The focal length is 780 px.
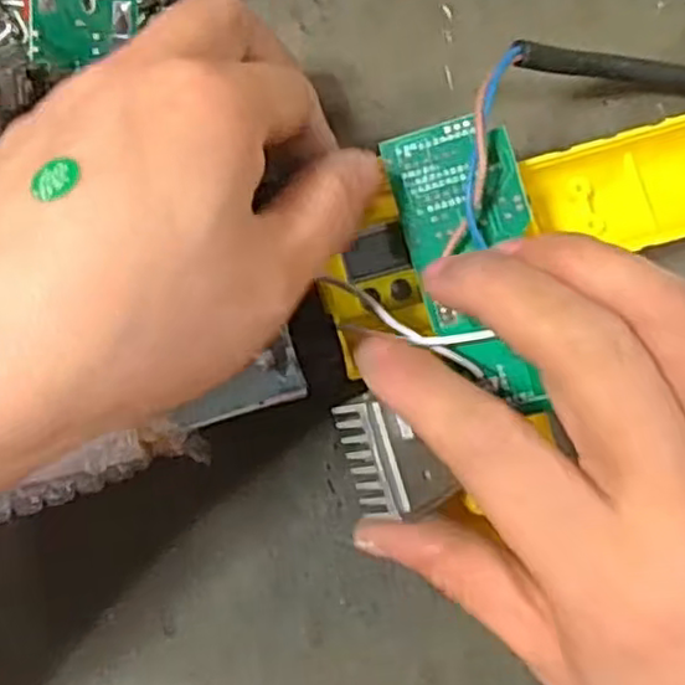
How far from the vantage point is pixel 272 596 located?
243mm

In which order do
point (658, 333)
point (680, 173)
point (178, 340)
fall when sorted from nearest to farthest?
point (178, 340), point (658, 333), point (680, 173)

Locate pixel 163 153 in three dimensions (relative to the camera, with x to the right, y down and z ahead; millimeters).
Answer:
(-34, -36, 142)

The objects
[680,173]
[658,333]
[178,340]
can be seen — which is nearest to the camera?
[178,340]

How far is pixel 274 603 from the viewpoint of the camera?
0.24 metres

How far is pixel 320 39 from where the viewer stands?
0.816 feet

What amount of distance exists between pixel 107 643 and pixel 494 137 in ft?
0.60

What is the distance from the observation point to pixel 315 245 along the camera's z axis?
0.17 meters

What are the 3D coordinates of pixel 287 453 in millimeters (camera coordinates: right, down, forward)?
(-18, 33, 246)

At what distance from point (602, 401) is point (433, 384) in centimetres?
3.6

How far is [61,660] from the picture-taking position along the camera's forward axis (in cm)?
23.4

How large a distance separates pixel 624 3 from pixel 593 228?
8.4 cm

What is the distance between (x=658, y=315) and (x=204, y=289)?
9.4cm

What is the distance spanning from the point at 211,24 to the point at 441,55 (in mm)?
101

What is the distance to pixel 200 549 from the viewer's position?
0.24 m

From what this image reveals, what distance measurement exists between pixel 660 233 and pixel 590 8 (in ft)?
0.27

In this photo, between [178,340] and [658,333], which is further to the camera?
[658,333]

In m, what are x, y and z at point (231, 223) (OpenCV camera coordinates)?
(-0.022, -0.023, 0.148)

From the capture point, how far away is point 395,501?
0.663 ft

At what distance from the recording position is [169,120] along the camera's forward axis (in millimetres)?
145

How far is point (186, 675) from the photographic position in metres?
0.24

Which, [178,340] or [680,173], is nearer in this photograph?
[178,340]

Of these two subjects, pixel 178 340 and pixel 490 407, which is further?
pixel 490 407
